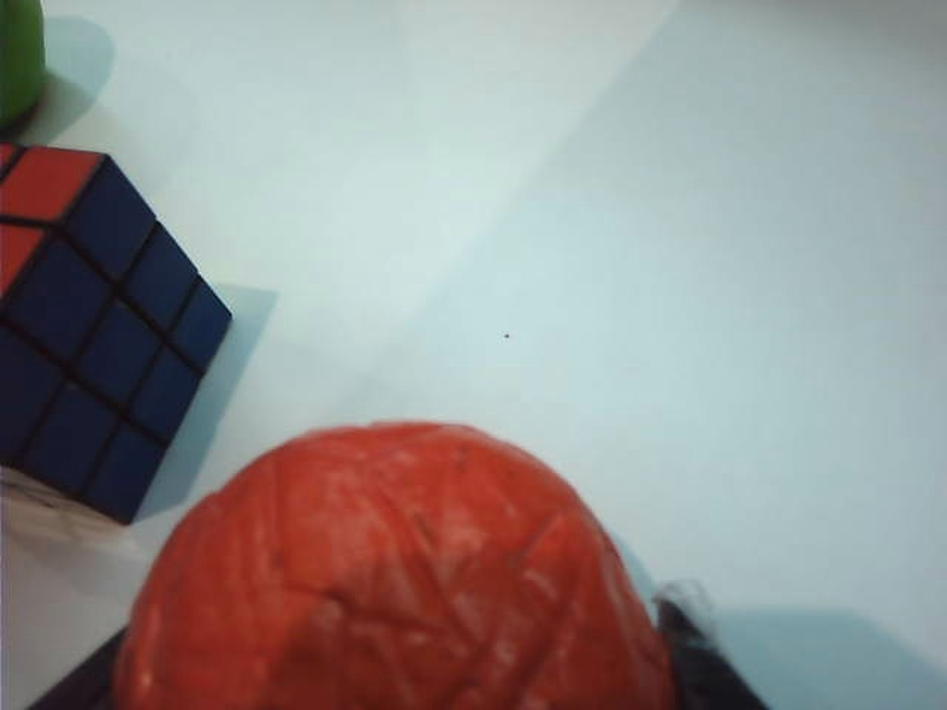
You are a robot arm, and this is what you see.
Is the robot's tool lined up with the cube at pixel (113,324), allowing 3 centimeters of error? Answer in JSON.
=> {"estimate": false}
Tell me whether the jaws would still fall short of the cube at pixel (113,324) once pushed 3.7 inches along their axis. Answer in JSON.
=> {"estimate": false}
